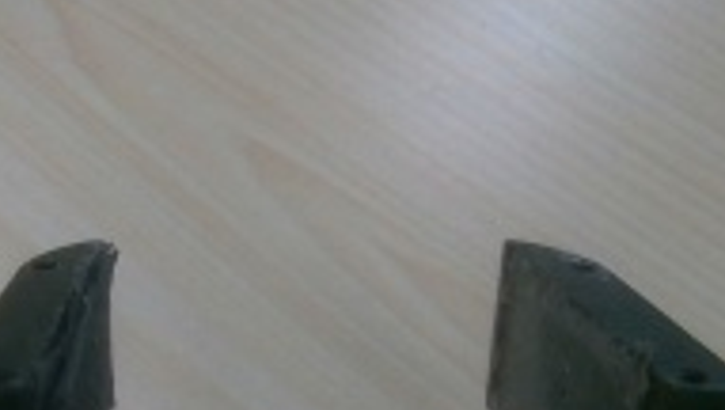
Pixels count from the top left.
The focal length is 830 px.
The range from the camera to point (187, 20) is 0.253 metres.
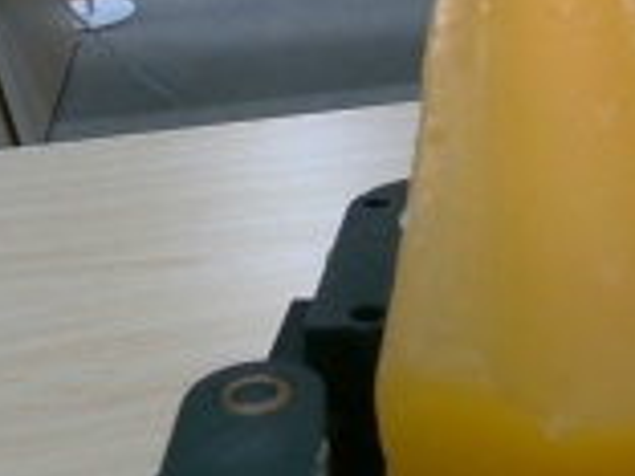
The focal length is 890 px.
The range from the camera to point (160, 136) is 0.450 metres.
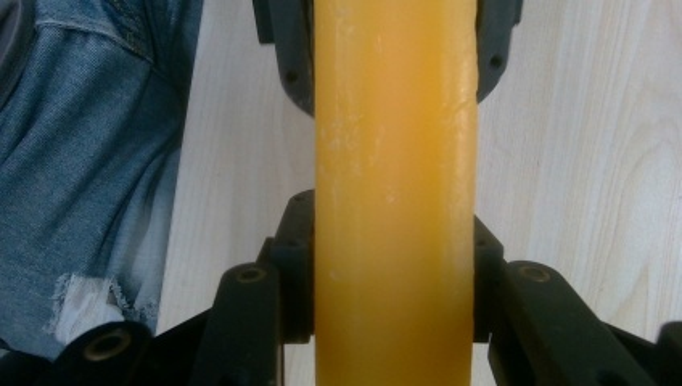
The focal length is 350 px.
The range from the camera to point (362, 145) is 0.058 metres.
